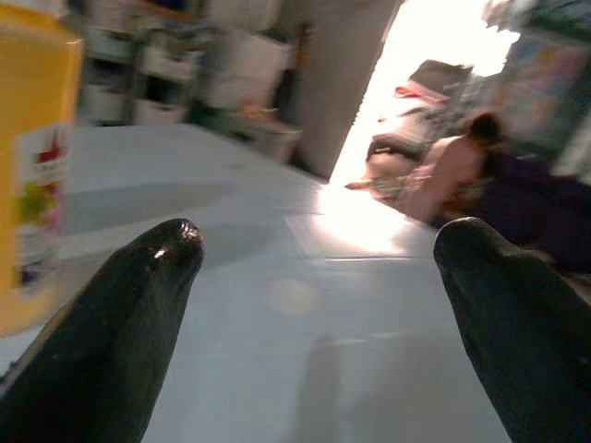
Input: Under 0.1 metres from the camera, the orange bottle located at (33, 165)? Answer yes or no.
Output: No.
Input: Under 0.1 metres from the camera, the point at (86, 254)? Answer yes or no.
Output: No.
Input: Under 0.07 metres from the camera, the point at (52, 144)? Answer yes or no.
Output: No.
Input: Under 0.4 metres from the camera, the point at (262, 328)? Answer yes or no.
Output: Yes.
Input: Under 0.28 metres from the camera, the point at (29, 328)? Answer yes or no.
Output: Yes.
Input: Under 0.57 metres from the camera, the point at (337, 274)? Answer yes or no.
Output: Yes.
